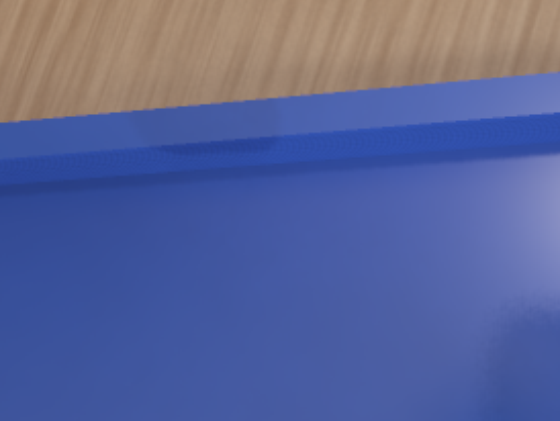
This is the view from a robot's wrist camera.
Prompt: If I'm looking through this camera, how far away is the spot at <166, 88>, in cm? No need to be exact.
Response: 18 cm

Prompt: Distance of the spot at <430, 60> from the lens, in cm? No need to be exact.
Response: 16 cm

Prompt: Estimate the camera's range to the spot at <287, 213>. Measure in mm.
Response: 163 mm

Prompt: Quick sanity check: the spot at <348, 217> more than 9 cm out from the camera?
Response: yes

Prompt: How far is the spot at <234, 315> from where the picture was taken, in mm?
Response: 164 mm

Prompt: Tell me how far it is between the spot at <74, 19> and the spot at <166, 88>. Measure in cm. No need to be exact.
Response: 2 cm

